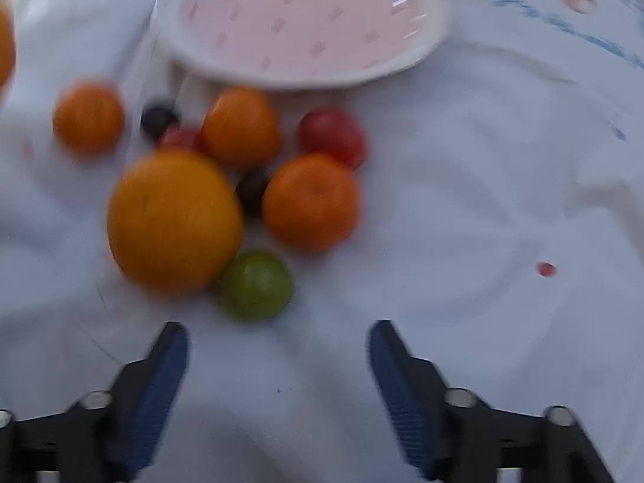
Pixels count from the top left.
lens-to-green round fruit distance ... 148 mm.
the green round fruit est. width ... 30 mm.
